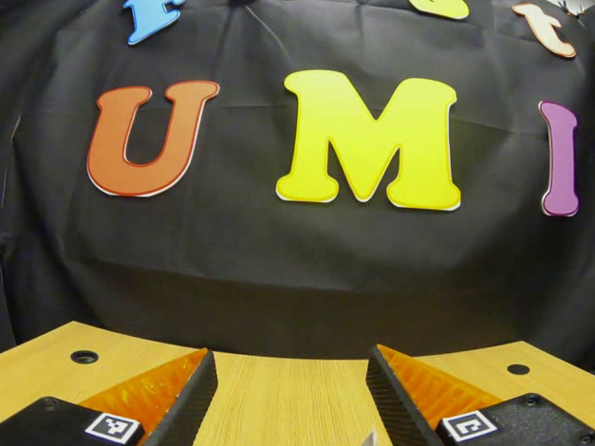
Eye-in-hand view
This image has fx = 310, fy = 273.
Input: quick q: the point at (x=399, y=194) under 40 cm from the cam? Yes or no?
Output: No
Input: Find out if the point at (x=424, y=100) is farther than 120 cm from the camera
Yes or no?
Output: No
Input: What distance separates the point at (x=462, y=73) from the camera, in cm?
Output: About 54.6 cm
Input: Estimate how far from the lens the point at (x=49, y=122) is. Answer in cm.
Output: About 47.4 cm
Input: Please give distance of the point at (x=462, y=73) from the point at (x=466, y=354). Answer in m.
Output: About 0.693 m
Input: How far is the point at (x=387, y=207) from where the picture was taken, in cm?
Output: About 52.5 cm
